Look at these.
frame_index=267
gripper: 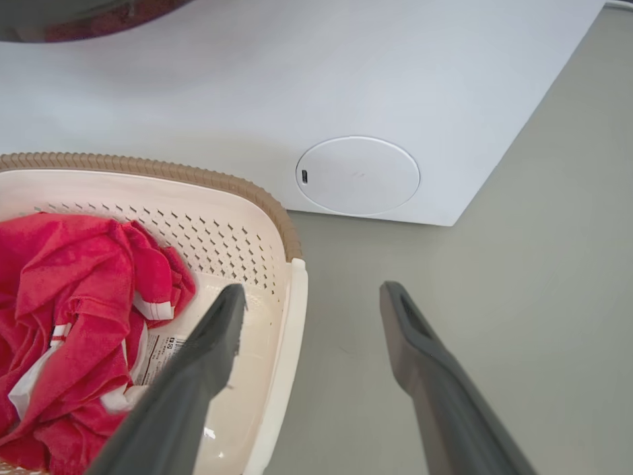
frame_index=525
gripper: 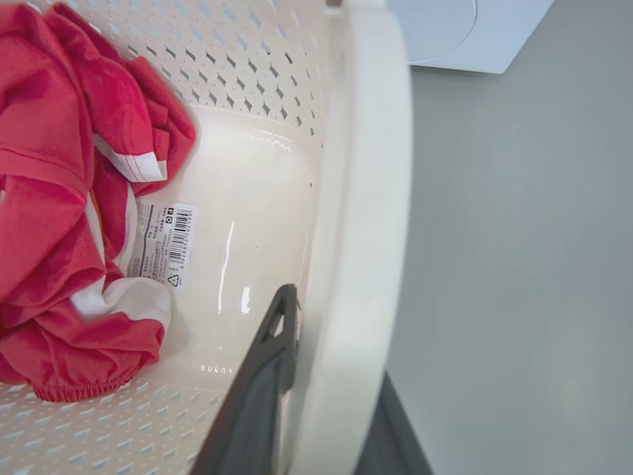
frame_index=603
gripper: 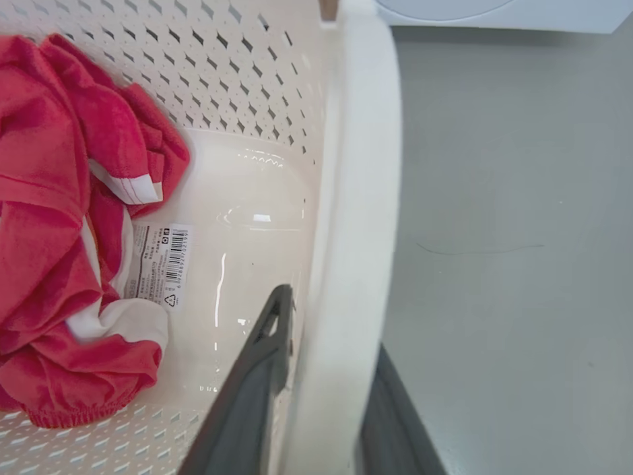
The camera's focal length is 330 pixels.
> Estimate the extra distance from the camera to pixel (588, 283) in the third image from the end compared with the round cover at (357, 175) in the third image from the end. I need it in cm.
About 6 centimeters.
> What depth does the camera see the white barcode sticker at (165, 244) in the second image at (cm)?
Roughly 20 centimeters from the viewpoint.
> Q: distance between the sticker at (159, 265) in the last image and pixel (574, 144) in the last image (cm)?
Approximately 26 centimeters.
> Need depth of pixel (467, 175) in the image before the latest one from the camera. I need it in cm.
Maybe 19 centimeters.
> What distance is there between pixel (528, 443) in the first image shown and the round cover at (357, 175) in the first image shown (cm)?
27 centimeters
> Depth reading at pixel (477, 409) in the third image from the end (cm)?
Pixel (477, 409) in the third image from the end sits about 6 centimeters away.
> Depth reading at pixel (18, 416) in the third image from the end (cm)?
Approximately 22 centimeters.
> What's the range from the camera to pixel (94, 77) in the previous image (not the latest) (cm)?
Close to 16 centimeters.
